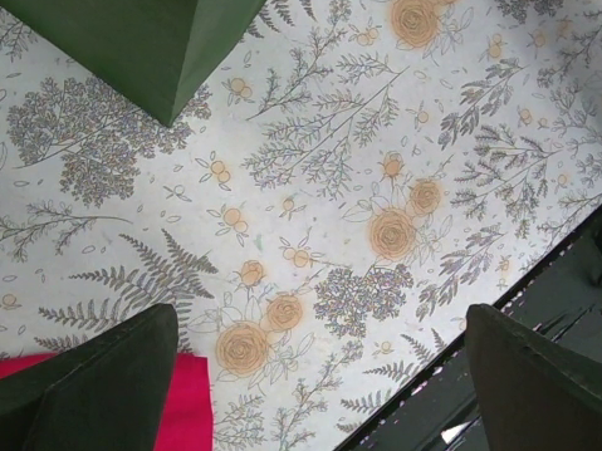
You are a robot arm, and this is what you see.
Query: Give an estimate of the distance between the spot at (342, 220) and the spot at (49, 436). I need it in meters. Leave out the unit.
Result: 0.348
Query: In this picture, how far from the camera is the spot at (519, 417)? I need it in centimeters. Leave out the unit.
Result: 10.5
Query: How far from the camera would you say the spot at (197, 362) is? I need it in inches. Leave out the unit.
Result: 15.0
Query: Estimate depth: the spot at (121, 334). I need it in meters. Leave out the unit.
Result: 0.118
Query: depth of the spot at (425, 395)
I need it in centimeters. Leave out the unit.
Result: 44.5
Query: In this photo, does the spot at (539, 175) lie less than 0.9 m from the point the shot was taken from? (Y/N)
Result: Y
